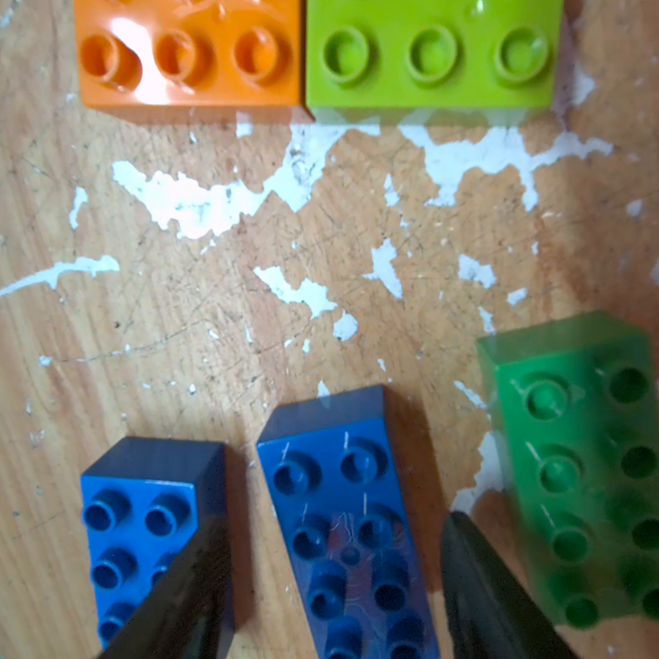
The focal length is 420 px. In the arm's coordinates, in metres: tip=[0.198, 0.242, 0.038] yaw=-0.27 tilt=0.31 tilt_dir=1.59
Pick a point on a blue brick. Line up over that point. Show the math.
Blue brick: at (333, 472)
Where the gripper would land: (341, 523)
Error right in the image: about -0.002 m
Error up in the image: about 0.013 m
Image right, in the arm's axes = (cos(yaw), sin(yaw)) = (cos(-0.27), sin(-0.27)) = (0.964, -0.267)
Image up, in the arm's axes = (-sin(yaw), cos(yaw)) = (0.267, 0.964)
Move = error right * image right + error up * image up = -0.002 * (0.964, -0.267) + 0.013 * (0.267, 0.964) = (0.002, 0.013) m
Target = tip + move = (0.198, 0.242) + (0.002, 0.013) = (0.200, 0.255) m
Distance to move = sqrt(0.002^2 + 0.013^2) = 0.013 m
Lined up before moving (within 0.02 m)? 0.013 < 0.02, so yes
